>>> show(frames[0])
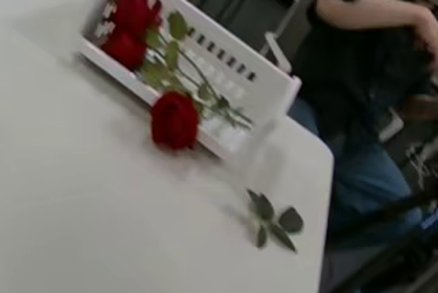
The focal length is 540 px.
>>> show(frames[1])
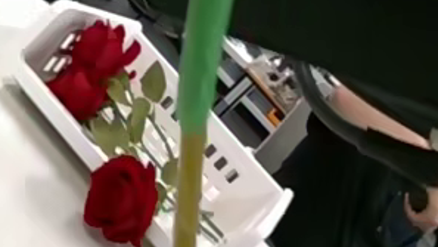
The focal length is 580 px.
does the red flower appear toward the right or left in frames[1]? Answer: left
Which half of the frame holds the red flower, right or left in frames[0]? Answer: left
